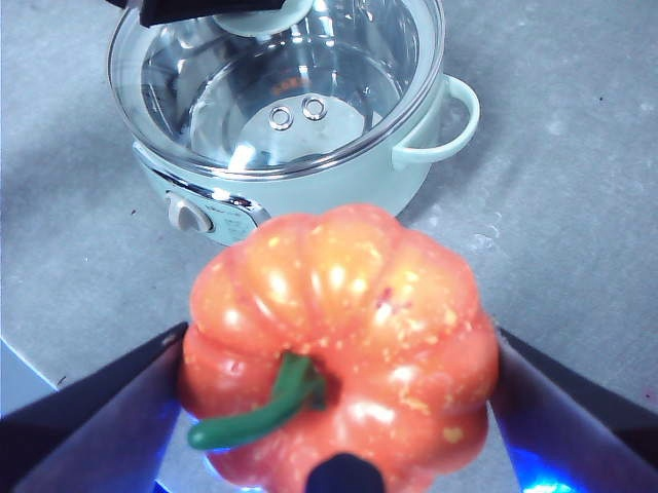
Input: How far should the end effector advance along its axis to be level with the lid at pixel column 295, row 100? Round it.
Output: Something like 38 cm.
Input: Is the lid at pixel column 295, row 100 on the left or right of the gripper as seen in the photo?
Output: That's left.
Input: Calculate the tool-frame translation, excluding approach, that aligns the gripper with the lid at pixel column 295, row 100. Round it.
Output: Move the gripper 4 cm to the left and 4 cm up.
